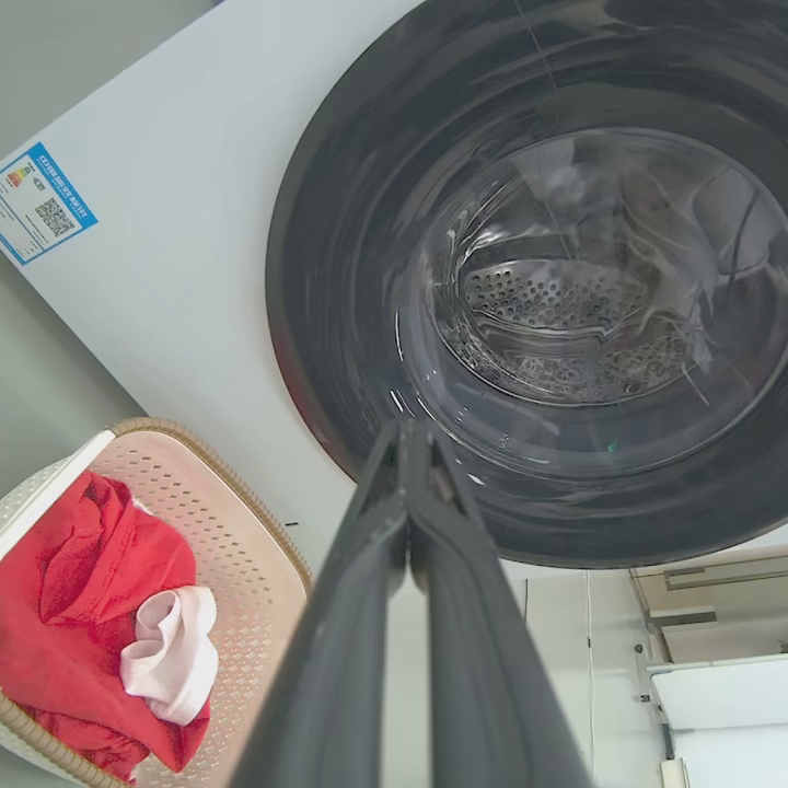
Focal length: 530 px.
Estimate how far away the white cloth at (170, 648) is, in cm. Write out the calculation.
Physical size ≈ 7.4 cm
Endpoints: (135, 636), (217, 666)
Apparent size = √((217 - 135)² + (666 - 636)²) = 87 px
Depth = focal length · physical size / apparent size = 530 · 7.4 / 87 = 45.1 cm
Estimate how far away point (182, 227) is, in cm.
41.1
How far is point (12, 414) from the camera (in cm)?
46.5
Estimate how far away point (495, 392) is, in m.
0.50
